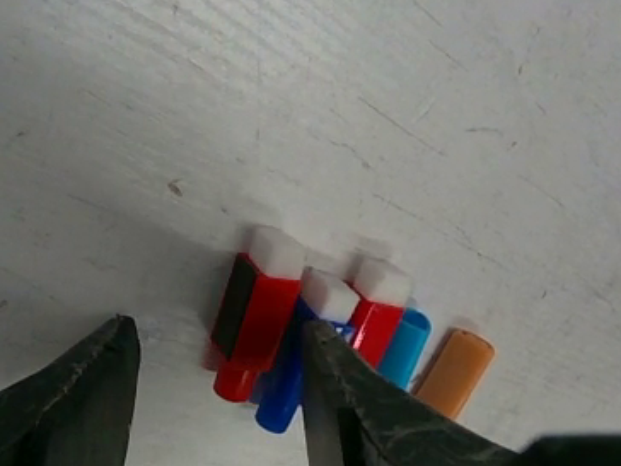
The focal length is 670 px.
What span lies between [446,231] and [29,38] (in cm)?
11.0

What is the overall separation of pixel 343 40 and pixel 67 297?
0.080 meters

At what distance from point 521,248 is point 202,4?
0.112 m

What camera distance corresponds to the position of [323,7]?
0.138 meters

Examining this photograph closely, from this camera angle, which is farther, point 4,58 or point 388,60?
point 388,60

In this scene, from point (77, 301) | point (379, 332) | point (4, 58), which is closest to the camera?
point (4, 58)

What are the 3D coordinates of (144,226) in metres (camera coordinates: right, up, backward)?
(-0.035, 0.001, -0.139)

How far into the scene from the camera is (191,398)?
162 millimetres

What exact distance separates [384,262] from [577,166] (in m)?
0.061

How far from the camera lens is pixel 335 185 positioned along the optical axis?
0.513 ft

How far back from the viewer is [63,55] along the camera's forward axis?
11.9 cm

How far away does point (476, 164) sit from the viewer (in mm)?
172

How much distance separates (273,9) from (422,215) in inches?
2.56

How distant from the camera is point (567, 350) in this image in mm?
219

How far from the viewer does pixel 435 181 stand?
0.169 meters

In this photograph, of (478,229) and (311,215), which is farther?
(478,229)

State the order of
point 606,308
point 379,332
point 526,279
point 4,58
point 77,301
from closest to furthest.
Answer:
point 4,58 → point 77,301 → point 379,332 → point 526,279 → point 606,308

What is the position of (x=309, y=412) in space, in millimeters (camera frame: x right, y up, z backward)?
(0, -35, -132)

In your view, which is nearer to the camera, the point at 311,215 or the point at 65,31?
the point at 65,31

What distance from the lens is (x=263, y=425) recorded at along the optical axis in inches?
6.39

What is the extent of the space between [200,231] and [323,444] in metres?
0.057

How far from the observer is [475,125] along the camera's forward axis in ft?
0.549

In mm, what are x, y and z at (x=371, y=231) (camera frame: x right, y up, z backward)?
(14, 0, -166)
